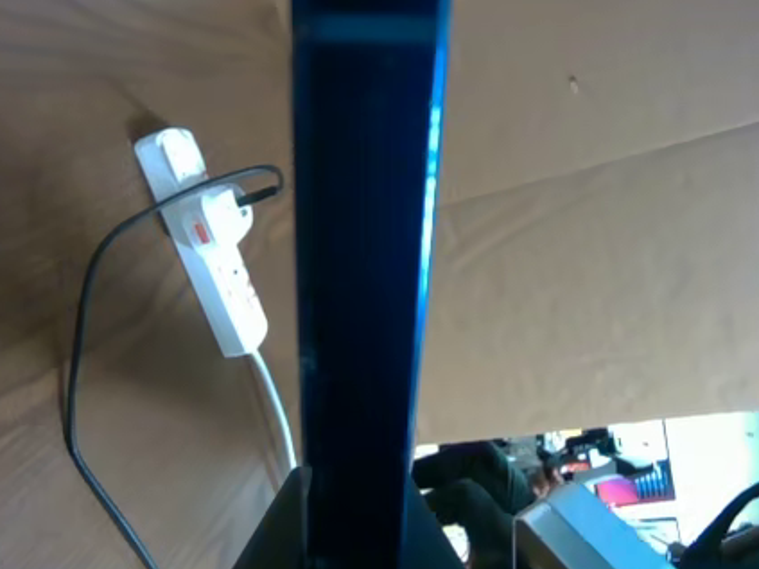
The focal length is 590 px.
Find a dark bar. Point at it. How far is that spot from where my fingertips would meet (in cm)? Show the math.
Where the fingertips would meet: at (347, 498), depth ≈ 9.5 cm
Dark bar: at (372, 13), depth ≈ 4.2 cm
Ahead = object depth - fingertip depth = 4.2 - 9.5 = -5.3 cm
Right of the fingertips ≈ 0.2 cm
Down from the fingertips ≈ -5.4 cm
Straight-line distance = sqrt(ahead^2 + right^2 + down^2) = sqrt((-5.3)^2 + 0.2^2 + (-5.4)^2) = 7.6 cm
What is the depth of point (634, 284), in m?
0.818
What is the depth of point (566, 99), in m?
0.759
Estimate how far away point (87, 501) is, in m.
0.365
